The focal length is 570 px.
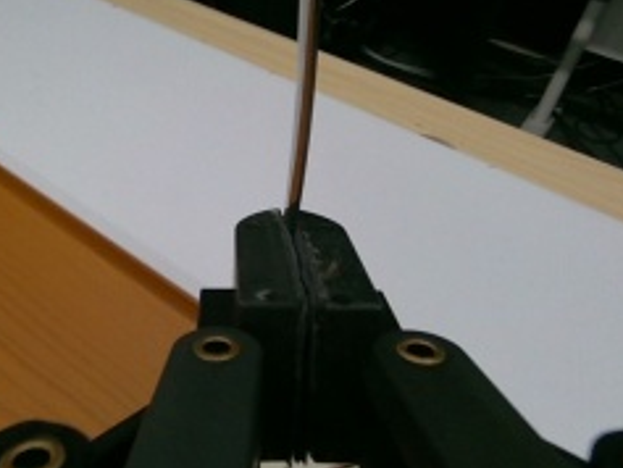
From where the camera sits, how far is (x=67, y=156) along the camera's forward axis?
1.270 ft

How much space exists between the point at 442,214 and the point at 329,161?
0.284 feet

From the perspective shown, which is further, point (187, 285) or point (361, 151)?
point (361, 151)

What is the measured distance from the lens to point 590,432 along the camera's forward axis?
0.306 meters

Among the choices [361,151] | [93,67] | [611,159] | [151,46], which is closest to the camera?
[361,151]

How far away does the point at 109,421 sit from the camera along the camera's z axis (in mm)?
261

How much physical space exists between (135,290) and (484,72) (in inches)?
68.75

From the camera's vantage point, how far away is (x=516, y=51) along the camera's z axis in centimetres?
194.0

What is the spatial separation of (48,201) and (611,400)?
33.3cm

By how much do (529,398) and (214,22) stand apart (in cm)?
45.3

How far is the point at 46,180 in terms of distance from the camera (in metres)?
0.368

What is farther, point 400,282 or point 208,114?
point 208,114

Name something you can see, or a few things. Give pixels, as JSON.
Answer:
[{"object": "thin handle", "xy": [303, 69]}]

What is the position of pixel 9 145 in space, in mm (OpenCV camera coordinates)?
(-219, -64, 387)

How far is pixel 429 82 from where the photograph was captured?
168.2 cm

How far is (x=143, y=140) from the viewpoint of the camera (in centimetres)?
40.8

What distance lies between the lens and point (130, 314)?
0.302 metres

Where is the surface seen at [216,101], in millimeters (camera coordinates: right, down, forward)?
(-77, -108, 454)
